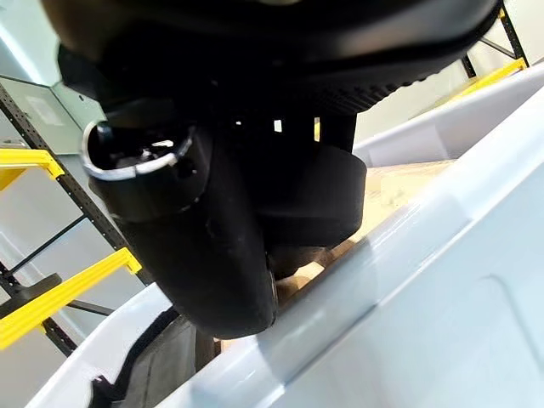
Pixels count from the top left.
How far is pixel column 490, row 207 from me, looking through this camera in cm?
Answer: Pixel column 490, row 207 has a depth from the camera of 8.5 centimetres.
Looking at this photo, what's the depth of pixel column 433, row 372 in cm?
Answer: The estimated depth of pixel column 433, row 372 from the camera is 9.3 centimetres.
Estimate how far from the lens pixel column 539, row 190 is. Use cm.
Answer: From where the picture was taken, pixel column 539, row 190 is about 8.7 centimetres away.
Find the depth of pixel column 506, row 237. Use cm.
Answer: Pixel column 506, row 237 lies at roughly 8.9 centimetres from the camera.
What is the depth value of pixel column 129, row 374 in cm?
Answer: The z-distance from the camera to pixel column 129, row 374 is 17.1 centimetres.
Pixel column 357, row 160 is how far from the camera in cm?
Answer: The range from the camera to pixel column 357, row 160 is 8.1 centimetres.
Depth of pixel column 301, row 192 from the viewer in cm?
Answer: Seen from the camera, pixel column 301, row 192 lies at a depth of 6.9 centimetres.
